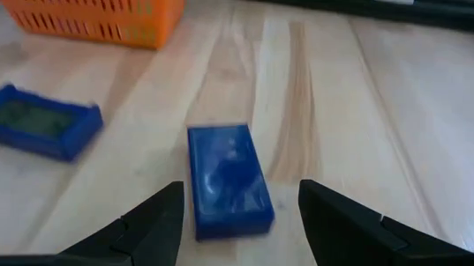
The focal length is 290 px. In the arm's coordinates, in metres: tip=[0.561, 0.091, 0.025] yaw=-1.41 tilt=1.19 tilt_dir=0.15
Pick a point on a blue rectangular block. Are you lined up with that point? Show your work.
Blue rectangular block: at (229, 178)
Going straight down, the gripper lands at: (243, 229)
Error right in the picture ≈ -0.007 m
Error up in the picture ≈ 0.022 m
Picture right, in the arm's axes = (cos(yaw), sin(yaw)) = (cos(-1.41), sin(-1.41)) = (0.160, -0.987)
Picture up, in the arm's axes = (-sin(yaw), cos(yaw)) = (0.987, 0.160)
Move = error right × picture right + error up × picture up = -0.007 × (0.160, -0.987) + 0.022 × (0.987, 0.160) = (0.021, 0.010) m
Target = tip + move = (0.561, 0.091) + (0.021, 0.010) = (0.582, 0.101) m
Distance to move = √(0.021² + 0.010²) = 0.023 m
Lined up (within 0.02 m)? 0.023 ≥ 0.02, so no
